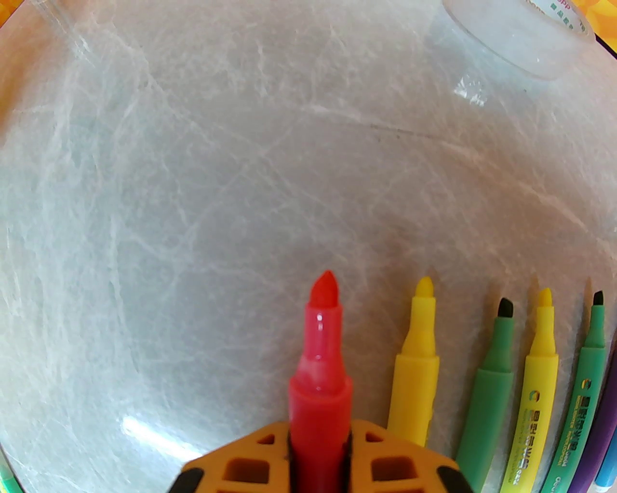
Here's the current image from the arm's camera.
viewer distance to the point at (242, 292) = 10.9 centimetres.
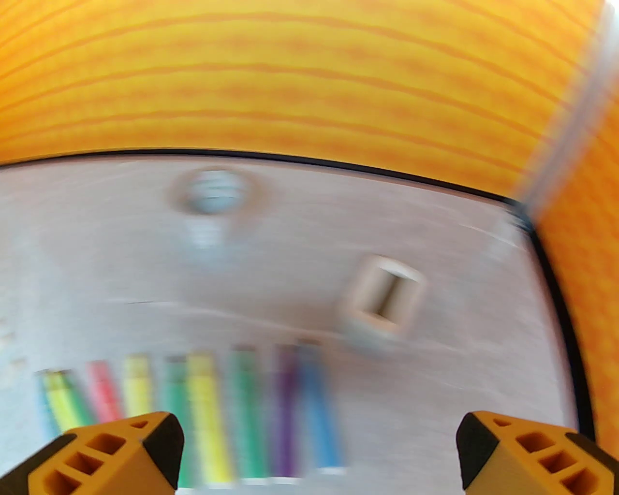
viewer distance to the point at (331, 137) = 43.9 centimetres.
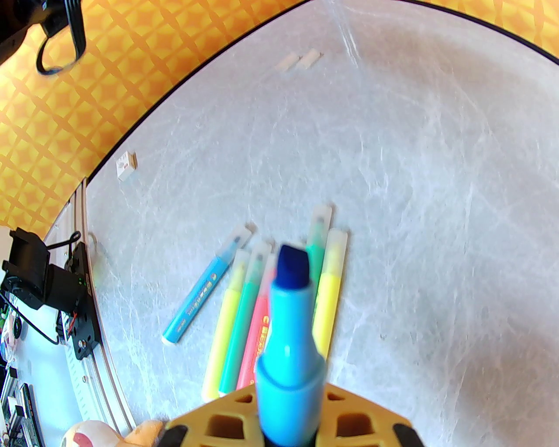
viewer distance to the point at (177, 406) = 22.3 centimetres.
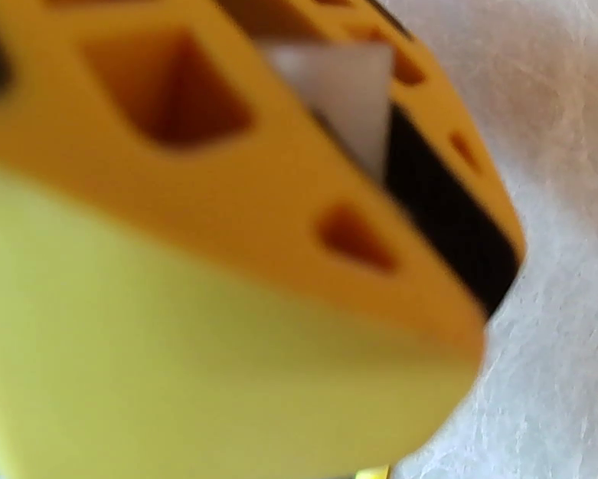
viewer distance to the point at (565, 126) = 25.5 centimetres.
